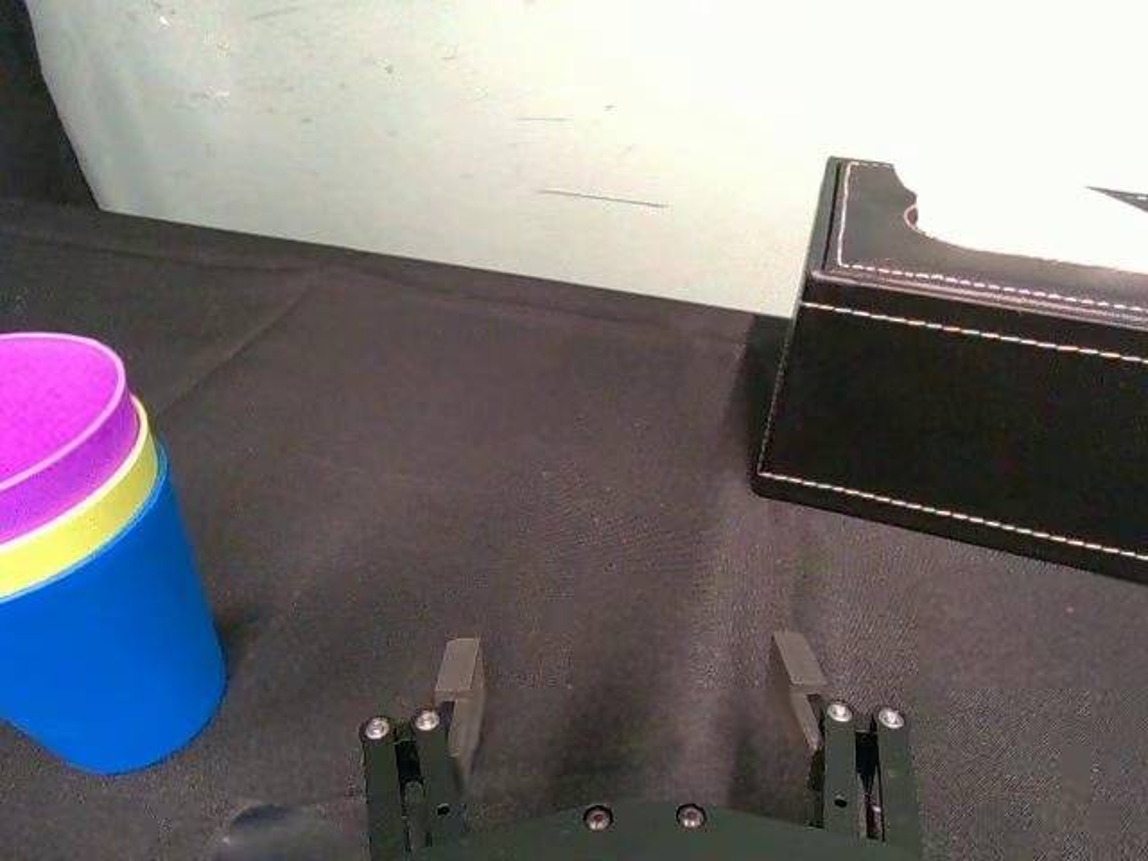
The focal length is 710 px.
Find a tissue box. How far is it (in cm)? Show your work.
Position in the image: (962, 390)
Endpoints: (949, 535), (1012, 257)
Size in pixels = √((1012 − 949)² + (535 − 257)²) = 285 px
True size ≈ 10.0 cm
Distance from the camera = focal length × true size / size in pixels = 710 × 10.0 / 285 = 24.9 cm
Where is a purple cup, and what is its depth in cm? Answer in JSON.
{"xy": [65, 408], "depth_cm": 16.8}
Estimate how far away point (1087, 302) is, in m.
0.208
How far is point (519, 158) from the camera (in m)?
0.647
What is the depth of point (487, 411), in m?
0.319
